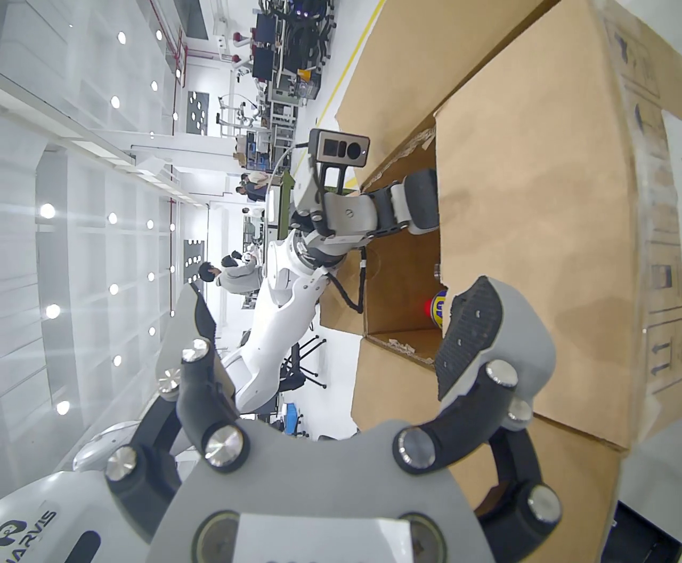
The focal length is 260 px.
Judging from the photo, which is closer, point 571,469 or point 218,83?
point 571,469

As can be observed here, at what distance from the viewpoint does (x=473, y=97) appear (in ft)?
0.587

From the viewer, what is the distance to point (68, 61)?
10.271 ft

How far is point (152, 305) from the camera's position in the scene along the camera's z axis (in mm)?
5933

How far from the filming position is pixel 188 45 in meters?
5.405

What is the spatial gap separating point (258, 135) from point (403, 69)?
20.006 feet

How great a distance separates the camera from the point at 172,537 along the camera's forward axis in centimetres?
4.4

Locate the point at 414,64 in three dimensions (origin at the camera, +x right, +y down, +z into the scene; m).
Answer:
(0.077, -0.192, 0.219)

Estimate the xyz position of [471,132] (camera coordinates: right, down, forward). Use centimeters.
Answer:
(10.7, -10.8, 18.5)

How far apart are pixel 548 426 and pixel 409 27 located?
0.319m

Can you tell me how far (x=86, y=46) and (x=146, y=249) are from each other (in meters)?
3.830

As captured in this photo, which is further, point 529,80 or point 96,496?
point 96,496

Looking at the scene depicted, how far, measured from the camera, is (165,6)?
15.253 feet

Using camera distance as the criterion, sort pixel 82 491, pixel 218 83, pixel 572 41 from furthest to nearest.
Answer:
pixel 218 83 > pixel 82 491 > pixel 572 41

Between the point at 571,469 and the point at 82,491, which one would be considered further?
the point at 82,491

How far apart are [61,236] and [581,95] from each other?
5771mm

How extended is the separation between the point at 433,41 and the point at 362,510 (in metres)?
0.284

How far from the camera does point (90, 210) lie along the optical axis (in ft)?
14.255

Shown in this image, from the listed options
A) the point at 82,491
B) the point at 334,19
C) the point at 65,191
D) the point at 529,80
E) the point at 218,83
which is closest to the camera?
the point at 529,80

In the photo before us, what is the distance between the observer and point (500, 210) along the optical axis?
0.165m

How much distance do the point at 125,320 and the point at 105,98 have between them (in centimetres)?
415.0

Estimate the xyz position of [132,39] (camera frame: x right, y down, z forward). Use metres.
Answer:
(-3.659, -4.385, 4.244)

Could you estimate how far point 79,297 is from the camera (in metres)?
4.162
